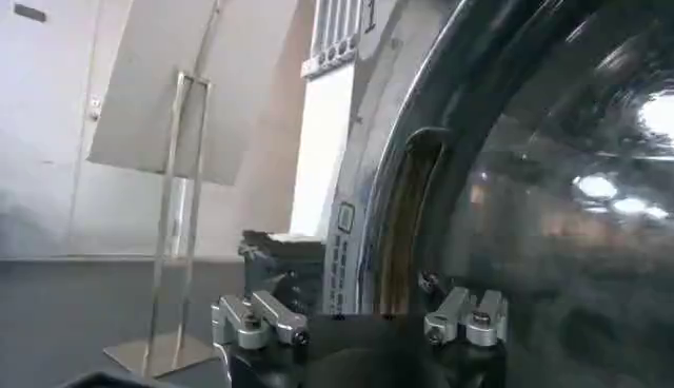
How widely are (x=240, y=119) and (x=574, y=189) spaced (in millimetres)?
1319

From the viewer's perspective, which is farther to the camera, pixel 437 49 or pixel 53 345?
pixel 53 345

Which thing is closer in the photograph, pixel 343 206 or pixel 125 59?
pixel 343 206

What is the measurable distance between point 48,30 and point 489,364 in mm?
2908

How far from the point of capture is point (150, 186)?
8.145 ft

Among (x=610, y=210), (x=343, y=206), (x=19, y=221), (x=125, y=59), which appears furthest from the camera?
(x=19, y=221)

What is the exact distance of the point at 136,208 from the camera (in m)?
2.45

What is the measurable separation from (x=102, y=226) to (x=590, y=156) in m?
2.81

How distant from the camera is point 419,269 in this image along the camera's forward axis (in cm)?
23.6

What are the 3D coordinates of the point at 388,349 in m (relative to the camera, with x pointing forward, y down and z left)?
(0.131, 0.057, -0.018)

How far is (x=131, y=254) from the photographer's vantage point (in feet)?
8.07

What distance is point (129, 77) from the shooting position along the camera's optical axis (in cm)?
102.0

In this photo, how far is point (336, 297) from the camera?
9.87 inches

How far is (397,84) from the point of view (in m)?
0.20

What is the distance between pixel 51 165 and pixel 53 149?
0.334 feet

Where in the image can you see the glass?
[548, 211]

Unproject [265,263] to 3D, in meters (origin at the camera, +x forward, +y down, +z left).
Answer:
(1.576, 0.292, 0.338)

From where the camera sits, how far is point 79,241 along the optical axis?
2279mm
